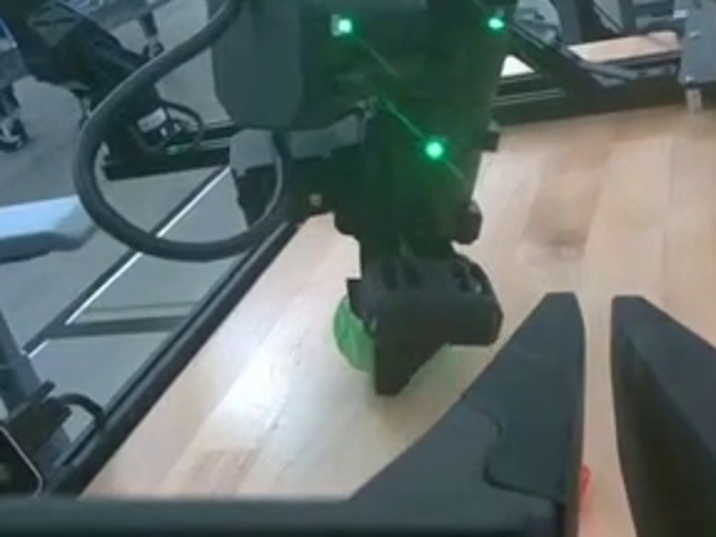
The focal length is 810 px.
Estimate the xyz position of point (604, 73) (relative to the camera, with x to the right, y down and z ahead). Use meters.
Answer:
(0.206, -0.163, 0.644)

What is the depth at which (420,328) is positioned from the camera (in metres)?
0.33

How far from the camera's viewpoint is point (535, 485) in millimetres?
57

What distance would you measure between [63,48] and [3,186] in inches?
122.43

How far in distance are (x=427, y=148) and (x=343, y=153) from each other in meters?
0.04

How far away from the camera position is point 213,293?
0.59m

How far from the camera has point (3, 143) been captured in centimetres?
428.5

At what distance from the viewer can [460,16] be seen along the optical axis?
1.064ft

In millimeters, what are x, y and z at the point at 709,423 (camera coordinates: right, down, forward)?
(32, 14, 70)

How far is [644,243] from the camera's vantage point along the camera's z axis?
0.46m

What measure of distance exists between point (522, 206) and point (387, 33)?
0.28m

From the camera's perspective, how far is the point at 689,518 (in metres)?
0.08

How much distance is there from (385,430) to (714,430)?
0.34m

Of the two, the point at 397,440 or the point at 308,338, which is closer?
the point at 397,440

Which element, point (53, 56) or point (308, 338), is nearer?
point (308, 338)

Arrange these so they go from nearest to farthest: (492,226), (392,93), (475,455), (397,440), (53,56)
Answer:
(475,455) → (392,93) → (397,440) → (492,226) → (53,56)

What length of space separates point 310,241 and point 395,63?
12.66 inches

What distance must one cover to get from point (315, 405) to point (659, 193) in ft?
0.85

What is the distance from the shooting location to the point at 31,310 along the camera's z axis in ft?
9.39

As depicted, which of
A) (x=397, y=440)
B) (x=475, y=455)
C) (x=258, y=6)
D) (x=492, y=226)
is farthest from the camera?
(x=492, y=226)

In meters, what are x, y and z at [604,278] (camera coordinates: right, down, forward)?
(0.141, 0.006, 0.448)

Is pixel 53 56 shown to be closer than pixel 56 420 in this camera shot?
No

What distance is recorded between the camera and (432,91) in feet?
1.10
